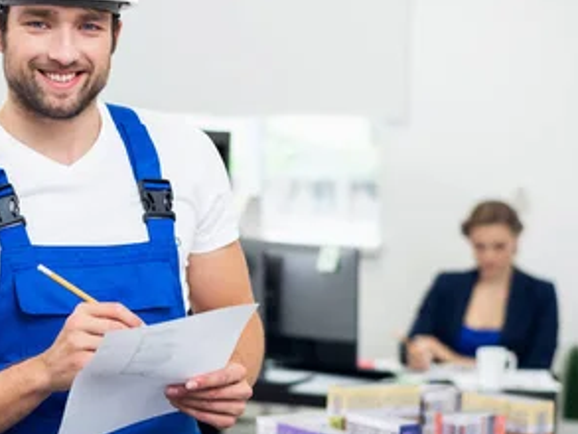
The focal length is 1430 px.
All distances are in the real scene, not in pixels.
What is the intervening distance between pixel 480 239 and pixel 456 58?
119cm

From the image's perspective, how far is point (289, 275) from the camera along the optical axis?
13.7ft

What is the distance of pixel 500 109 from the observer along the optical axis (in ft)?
20.0

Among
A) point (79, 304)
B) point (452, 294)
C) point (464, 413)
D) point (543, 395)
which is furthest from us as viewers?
point (452, 294)

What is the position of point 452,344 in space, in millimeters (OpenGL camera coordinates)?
(603, -470, -5297)

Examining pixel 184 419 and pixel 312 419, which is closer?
pixel 184 419

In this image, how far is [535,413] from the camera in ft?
9.14

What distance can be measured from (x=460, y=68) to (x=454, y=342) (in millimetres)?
1387

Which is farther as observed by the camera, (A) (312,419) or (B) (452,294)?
(B) (452,294)

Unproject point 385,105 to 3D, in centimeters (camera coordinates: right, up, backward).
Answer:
(41, 48, -617)

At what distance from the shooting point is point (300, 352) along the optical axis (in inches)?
166

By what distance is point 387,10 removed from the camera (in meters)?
6.18

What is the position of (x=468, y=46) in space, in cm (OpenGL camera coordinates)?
(76, 72, -612)

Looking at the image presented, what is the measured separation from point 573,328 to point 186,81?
6.55 feet

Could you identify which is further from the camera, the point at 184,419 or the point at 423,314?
the point at 423,314

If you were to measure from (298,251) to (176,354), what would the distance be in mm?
2568

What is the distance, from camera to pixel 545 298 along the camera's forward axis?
5189mm

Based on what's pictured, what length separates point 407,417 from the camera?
2873mm

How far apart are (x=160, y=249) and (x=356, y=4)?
457 cm

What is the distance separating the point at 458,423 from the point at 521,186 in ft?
11.6

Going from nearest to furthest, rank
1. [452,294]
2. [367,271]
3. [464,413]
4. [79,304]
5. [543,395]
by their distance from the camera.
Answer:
1. [79,304]
2. [464,413]
3. [543,395]
4. [452,294]
5. [367,271]

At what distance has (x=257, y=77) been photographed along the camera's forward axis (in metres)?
6.32

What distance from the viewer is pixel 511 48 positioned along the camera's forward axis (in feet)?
19.9
